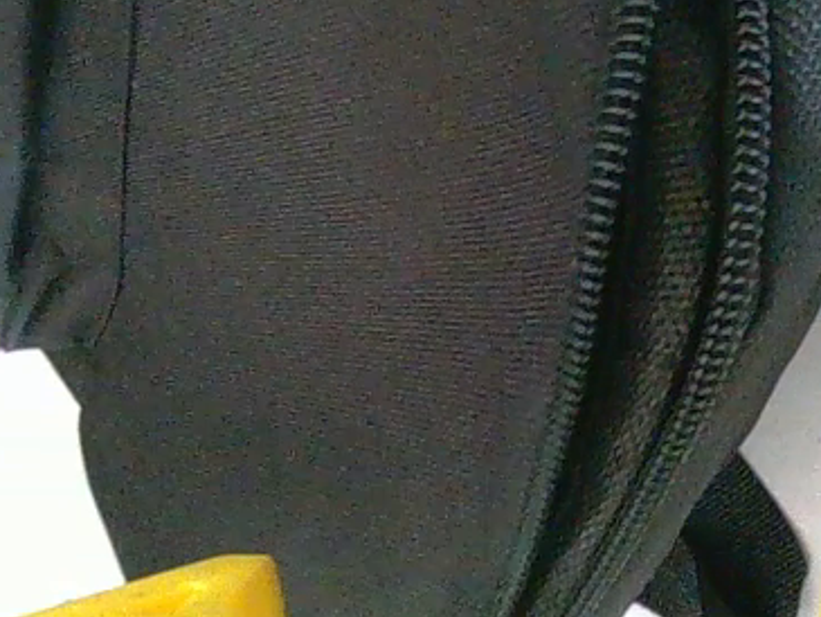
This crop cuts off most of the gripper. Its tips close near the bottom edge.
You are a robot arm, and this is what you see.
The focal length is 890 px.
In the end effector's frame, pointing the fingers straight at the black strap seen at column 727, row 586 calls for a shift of 3.8 cm to the right and 6.9 cm down.
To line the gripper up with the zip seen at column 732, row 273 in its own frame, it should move 1.8 cm to the right and 3.2 cm up.
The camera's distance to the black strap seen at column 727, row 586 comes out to 18.7 cm.
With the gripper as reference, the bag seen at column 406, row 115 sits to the left.
